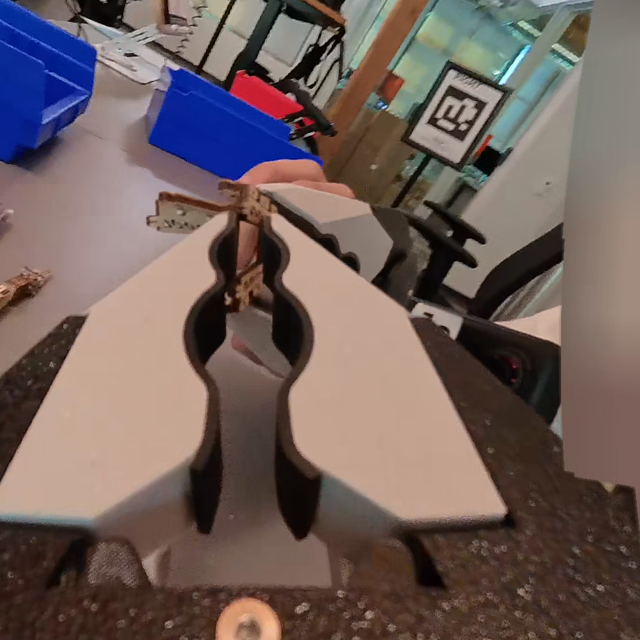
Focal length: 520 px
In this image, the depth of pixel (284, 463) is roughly 3.0 inches.
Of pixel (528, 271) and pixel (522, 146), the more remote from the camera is pixel (522, 146).
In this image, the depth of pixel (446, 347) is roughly 3.7 inches.
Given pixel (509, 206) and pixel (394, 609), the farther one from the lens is pixel (509, 206).
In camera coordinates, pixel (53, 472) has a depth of 2.6 inches.
